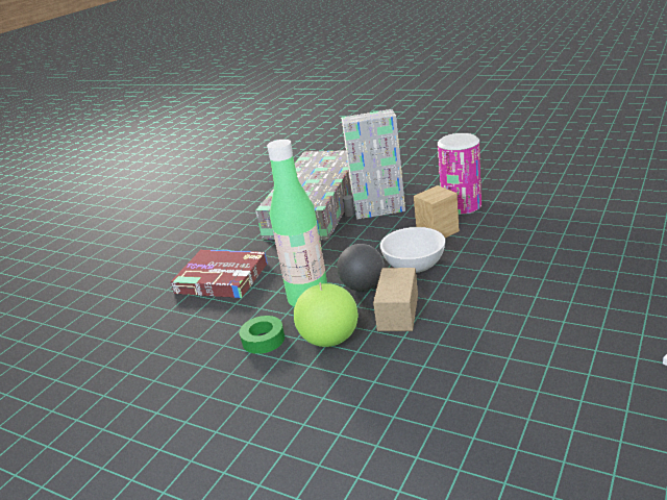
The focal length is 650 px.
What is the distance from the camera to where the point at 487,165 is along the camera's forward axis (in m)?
1.24

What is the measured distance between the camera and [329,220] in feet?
3.53

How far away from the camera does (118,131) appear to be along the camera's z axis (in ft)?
5.91

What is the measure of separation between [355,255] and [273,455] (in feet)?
1.01

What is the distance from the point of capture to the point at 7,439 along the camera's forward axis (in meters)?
0.76

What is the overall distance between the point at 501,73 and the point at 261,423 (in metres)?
1.35

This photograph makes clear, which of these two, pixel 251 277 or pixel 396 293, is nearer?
pixel 396 293

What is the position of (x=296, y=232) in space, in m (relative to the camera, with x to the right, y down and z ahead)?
(-0.048, -0.022, 0.848)

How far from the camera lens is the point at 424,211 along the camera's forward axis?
1.00 m

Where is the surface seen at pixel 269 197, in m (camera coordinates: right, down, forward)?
(-0.110, -0.090, 1.116)

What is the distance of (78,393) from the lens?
812 millimetres

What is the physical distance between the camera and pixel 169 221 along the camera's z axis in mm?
1227

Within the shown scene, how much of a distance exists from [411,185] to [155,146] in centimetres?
74.4

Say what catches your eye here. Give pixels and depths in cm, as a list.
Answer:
- bowl (413, 247): 98.5 cm
- bottle (294, 225): 84.3 cm
- box (396, 299): 81.1 cm

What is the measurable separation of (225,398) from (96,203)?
0.75 m

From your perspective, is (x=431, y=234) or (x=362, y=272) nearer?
(x=362, y=272)

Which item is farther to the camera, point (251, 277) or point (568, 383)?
point (251, 277)

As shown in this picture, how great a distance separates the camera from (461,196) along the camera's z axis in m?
1.06
